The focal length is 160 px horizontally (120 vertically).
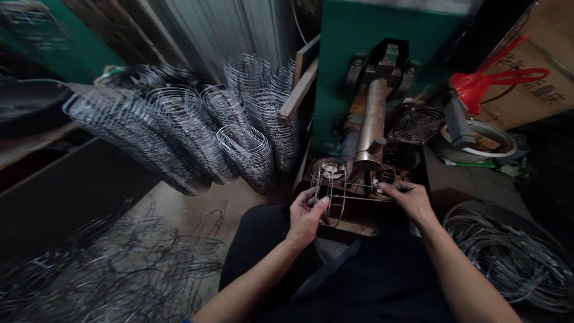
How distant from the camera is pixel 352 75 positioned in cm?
36.9

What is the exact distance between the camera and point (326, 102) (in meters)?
0.54

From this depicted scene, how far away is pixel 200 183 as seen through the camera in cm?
107.9

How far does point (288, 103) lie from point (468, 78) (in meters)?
0.52

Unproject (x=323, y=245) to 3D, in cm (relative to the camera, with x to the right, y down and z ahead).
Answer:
(19.7, 58.0, 83.0)

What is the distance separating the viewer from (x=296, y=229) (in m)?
0.30

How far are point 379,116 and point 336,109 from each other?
1.077 feet

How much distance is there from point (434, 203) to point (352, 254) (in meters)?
0.44

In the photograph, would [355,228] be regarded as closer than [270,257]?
No

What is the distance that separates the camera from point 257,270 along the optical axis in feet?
0.98

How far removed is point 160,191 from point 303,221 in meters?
1.14

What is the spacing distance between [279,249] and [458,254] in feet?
1.02

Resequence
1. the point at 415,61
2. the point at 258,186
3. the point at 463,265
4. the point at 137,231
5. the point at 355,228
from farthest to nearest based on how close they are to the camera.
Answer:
the point at 137,231 → the point at 258,186 → the point at 355,228 → the point at 415,61 → the point at 463,265

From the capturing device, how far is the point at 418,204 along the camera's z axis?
0.27 meters

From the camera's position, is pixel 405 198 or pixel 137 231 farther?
pixel 137 231

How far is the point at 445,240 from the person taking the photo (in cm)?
24.3

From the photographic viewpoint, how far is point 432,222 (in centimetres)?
25.6

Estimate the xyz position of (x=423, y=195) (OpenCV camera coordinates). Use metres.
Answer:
(0.271, 0.090, 0.276)

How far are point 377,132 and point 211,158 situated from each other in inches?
31.04

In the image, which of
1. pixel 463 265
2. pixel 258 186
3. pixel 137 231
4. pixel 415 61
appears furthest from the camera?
pixel 137 231

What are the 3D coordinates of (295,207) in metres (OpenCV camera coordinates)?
(0.019, 0.121, 0.326)

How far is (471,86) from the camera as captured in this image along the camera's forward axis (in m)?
0.35
